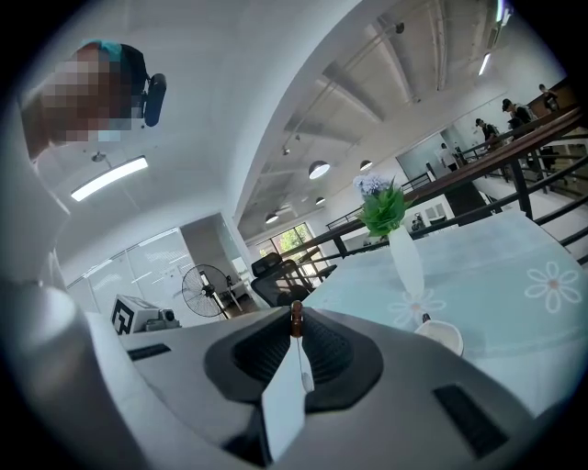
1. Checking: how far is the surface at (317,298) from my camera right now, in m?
around 0.652 m
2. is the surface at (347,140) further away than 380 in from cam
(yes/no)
no
